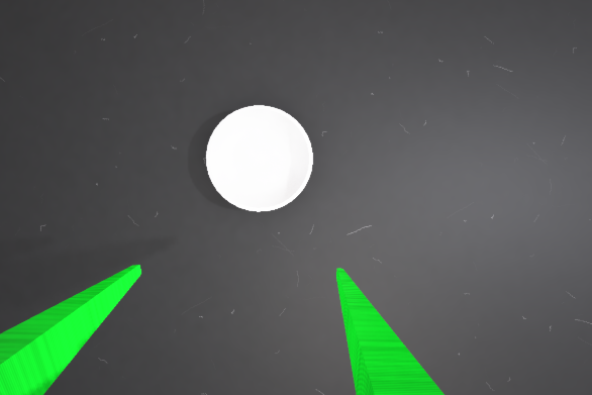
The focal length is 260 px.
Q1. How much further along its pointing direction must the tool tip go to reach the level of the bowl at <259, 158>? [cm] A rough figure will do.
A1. 11

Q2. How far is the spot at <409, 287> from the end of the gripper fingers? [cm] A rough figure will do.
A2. 18

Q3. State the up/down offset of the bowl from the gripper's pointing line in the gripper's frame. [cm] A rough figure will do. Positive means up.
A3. +4

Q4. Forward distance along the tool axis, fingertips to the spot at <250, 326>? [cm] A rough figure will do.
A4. 7

